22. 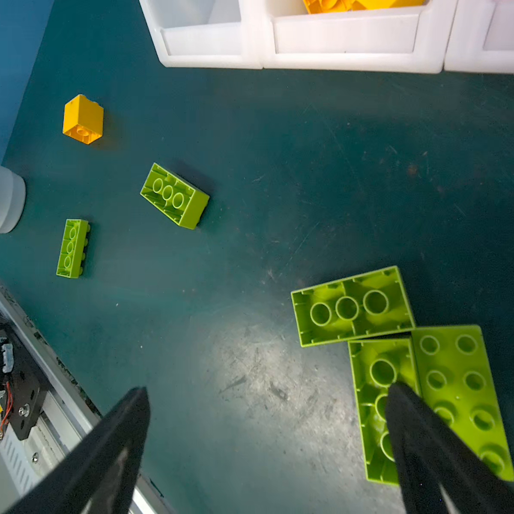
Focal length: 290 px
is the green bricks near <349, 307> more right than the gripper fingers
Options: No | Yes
Yes
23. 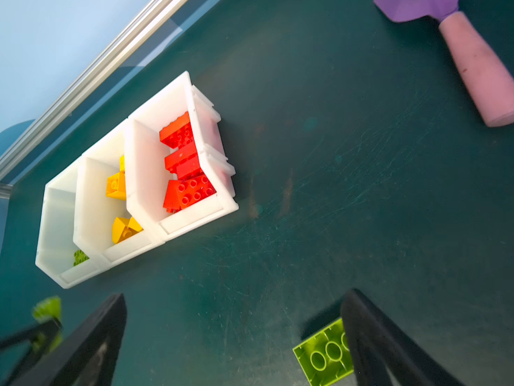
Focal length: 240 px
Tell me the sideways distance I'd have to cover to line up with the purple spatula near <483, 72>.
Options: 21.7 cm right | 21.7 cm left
21.7 cm right
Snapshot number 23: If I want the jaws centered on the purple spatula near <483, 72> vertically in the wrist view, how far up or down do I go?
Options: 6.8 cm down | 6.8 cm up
6.8 cm up
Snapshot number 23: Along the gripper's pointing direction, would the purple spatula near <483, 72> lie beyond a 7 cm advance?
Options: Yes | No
Yes
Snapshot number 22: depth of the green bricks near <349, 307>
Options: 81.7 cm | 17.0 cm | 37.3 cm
17.0 cm
